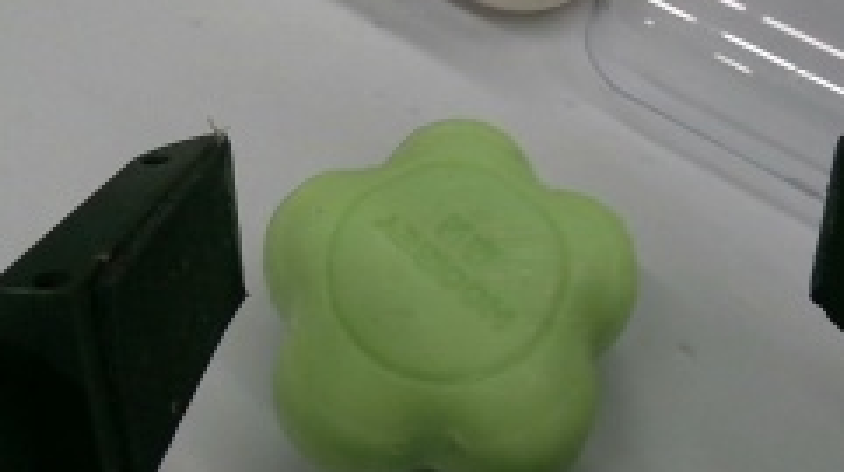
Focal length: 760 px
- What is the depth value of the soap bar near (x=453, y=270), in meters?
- 0.12 meters
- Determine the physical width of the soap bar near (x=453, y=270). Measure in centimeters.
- 6 centimeters
